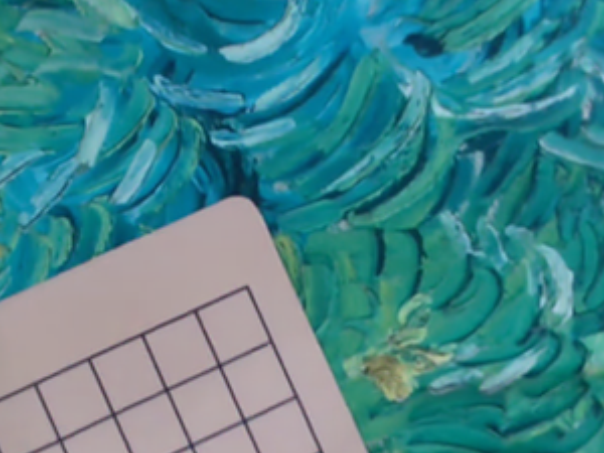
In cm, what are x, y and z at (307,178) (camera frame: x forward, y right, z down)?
(36.3, 0.2, -1.9)

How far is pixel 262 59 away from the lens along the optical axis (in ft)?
1.187

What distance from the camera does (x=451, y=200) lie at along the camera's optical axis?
37.3 centimetres

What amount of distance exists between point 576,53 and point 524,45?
0.073ft

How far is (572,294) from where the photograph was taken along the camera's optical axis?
380mm

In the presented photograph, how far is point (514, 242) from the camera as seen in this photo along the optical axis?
0.376 metres

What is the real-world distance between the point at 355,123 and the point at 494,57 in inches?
2.45

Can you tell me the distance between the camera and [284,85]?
1.190 feet

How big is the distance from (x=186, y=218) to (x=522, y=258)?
13.6 cm

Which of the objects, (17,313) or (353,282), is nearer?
(17,313)

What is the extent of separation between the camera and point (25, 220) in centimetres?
34.0

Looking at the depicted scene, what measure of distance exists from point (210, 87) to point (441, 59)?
9.4 cm

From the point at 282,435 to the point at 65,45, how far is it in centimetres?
17.4

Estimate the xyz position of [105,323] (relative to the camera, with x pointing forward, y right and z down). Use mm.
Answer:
(343, -75, 37)

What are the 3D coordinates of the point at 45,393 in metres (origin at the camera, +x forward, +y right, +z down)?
(0.337, -0.098, 0.064)

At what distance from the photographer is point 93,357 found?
0.341 metres

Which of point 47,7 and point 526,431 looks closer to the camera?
point 47,7

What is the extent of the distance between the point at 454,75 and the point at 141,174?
131mm

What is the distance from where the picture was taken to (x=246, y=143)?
0.359 m

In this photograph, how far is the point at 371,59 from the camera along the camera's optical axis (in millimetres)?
371
